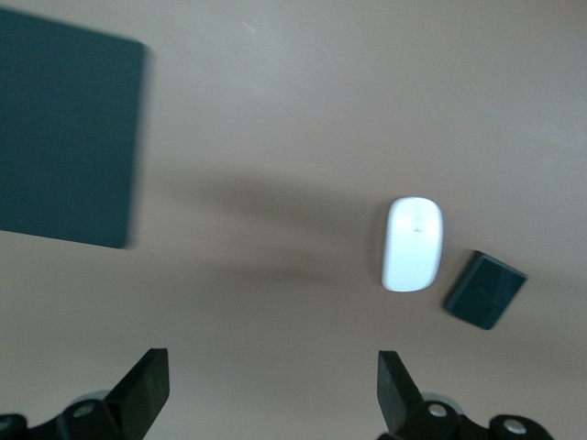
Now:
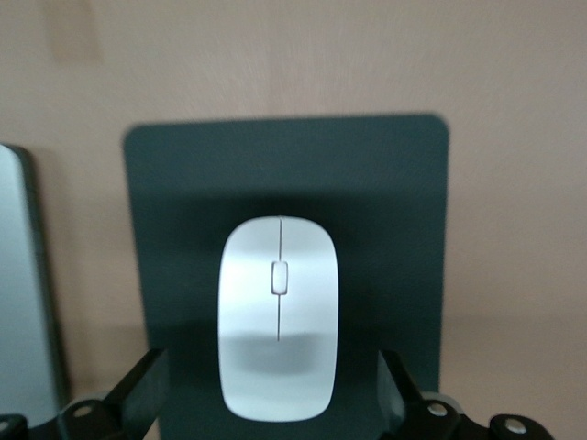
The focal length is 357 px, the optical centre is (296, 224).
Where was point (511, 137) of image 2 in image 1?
[187, 67]
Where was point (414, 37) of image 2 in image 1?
out of view
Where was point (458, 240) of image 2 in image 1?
[154, 118]
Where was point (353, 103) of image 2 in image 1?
[99, 25]
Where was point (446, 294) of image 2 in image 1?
[146, 148]
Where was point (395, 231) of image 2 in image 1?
[119, 104]
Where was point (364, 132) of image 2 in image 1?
[104, 43]
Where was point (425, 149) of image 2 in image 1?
[138, 62]
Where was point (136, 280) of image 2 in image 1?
out of view
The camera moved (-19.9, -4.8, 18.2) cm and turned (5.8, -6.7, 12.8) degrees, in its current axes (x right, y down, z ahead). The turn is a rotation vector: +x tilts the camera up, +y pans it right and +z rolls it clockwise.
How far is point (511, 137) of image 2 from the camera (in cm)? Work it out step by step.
In image 1: (187, 67)
Lens distortion: small
Corrected for the turn = (187, 67) rotated by (-5.8, 6.7, -12.8) degrees = (208, 134)
Disparity in x = 208 - 511 = -303 px
Pixels from centre = 208 - 296 = -88 px
Depth = (focal length * move right - pixels from centre * move ahead) / disparity = (357 * (-19.9) - (-88) * 18.2) / (-303) = (-7104.3 - (-1601.6)) / (-303) = -5502.7 / (-303) = 18.2 cm
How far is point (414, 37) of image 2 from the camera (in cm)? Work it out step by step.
In image 1: out of view, so can't triangulate
Depth by eye ~ 16.9 cm
